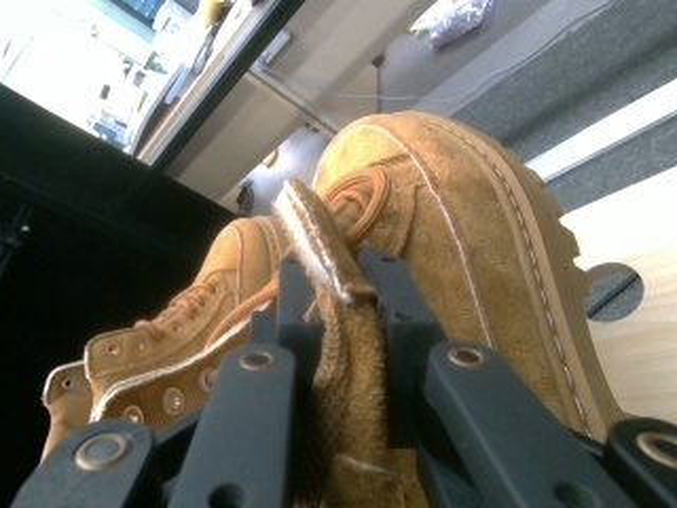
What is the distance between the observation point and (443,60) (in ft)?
5.995

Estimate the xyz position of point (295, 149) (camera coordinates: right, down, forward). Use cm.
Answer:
(-23.8, -56.7, 247.9)

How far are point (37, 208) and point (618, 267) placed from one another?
1365 mm

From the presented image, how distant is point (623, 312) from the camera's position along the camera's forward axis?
36.4cm

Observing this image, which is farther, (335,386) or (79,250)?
(79,250)

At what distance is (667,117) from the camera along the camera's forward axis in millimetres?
1082

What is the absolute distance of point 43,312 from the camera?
1.197m

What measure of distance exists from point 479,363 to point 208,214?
1.426 meters

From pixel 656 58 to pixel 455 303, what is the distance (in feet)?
4.382

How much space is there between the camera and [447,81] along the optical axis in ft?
5.762

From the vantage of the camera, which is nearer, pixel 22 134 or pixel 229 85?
pixel 229 85

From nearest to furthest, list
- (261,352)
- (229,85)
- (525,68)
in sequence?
1. (261,352)
2. (229,85)
3. (525,68)

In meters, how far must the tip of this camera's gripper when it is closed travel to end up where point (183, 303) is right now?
0.238

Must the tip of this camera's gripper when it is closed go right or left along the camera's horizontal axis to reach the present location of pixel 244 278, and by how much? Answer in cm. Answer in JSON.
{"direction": "left", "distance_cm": 7.2}

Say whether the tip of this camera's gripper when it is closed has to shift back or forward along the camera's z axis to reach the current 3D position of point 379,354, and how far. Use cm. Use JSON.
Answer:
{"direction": "back", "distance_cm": 2.7}

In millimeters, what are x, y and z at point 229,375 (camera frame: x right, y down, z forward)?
(-17, 19, 69)

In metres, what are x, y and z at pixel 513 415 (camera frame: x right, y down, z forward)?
(0.023, 0.022, 0.064)

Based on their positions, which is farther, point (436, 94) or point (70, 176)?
point (436, 94)

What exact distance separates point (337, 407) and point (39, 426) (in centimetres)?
137.8

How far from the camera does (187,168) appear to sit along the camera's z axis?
1950 millimetres

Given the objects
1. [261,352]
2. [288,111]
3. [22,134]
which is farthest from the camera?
[288,111]

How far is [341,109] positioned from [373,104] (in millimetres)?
206

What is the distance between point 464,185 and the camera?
16.7cm

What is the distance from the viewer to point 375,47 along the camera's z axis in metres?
1.562

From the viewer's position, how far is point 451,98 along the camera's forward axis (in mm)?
1691

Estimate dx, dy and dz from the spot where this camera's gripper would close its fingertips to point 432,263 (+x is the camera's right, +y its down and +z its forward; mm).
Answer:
(32, -3, 39)

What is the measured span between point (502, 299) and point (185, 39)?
1.894m
